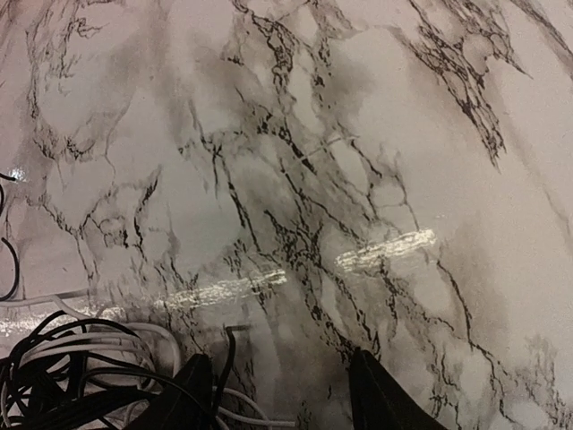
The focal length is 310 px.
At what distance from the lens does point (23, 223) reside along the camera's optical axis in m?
0.118

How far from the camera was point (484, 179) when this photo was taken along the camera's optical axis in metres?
0.100

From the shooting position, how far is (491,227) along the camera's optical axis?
97mm

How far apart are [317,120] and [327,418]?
0.358 feet

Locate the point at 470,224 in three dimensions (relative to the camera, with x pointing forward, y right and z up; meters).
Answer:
(0.098, 0.070, -0.004)

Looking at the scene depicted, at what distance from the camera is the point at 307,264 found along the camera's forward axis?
0.336 feet

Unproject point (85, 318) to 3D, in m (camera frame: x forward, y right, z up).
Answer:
(0.107, -0.081, -0.044)

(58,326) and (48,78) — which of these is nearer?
(58,326)

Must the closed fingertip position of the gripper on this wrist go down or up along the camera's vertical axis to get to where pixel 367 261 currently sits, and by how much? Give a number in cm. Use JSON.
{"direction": "up", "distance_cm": 3.6}

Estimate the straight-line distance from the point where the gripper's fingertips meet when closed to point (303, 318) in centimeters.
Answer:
1.9

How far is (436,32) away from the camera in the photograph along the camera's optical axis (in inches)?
4.37

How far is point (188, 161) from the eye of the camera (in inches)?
4.43

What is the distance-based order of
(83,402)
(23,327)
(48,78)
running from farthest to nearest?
(48,78) → (23,327) → (83,402)

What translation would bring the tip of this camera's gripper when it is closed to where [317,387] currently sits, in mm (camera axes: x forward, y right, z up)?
(2, 12, -9)

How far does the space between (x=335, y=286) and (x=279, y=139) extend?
5.5 centimetres

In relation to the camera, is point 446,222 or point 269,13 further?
point 269,13

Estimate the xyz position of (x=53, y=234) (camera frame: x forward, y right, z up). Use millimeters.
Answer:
(115, -103, -10)

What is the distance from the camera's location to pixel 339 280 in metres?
0.101

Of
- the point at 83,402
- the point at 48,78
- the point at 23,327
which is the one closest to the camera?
the point at 83,402

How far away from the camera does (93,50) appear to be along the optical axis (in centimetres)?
12.9

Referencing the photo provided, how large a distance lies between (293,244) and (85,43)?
0.157 meters

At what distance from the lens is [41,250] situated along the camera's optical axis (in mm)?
115

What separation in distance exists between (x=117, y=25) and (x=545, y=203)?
22.4cm

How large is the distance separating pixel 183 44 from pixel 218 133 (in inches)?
2.04

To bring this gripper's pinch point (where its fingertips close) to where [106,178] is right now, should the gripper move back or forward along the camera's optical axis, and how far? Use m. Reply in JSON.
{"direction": "forward", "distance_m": 0.022}

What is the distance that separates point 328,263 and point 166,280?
58 mm
